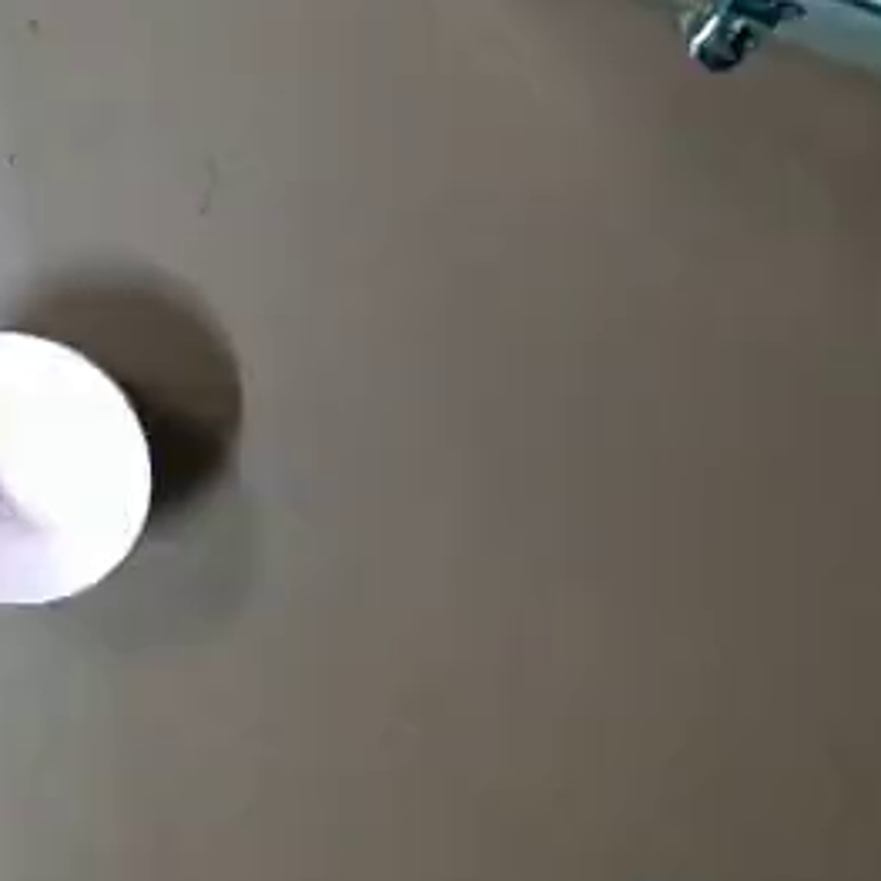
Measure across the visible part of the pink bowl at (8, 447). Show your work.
Real span ~ 11.8 cm
Opposite edges: (10, 333), (10, 601)
Span in the image = 601 - 333 = 268 px
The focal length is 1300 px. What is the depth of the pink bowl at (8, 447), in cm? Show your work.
Distance from the camera = focal length * real span / span in the image = 1300 * 11.8 / 268 = 57.2 cm
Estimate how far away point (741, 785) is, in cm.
63.2
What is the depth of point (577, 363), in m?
0.58
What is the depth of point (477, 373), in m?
0.58
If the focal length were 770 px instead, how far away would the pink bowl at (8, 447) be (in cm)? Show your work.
Distance from the camera = focal length * real span / span in the image = 770 * 11.8 / 268 = 33.9 cm
